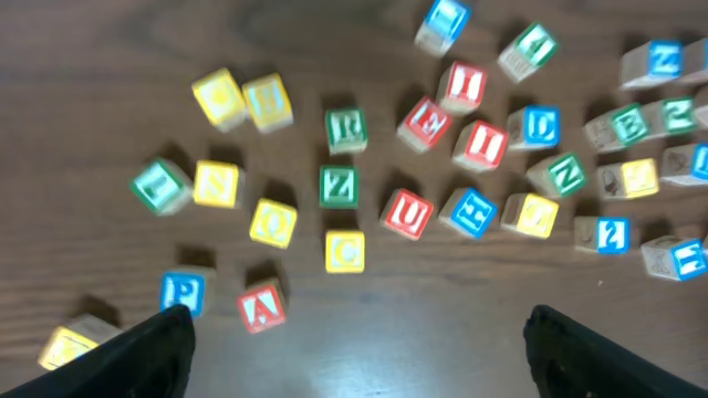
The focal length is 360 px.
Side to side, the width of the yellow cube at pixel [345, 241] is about 1 inch.
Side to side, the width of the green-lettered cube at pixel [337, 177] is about 1 inch.
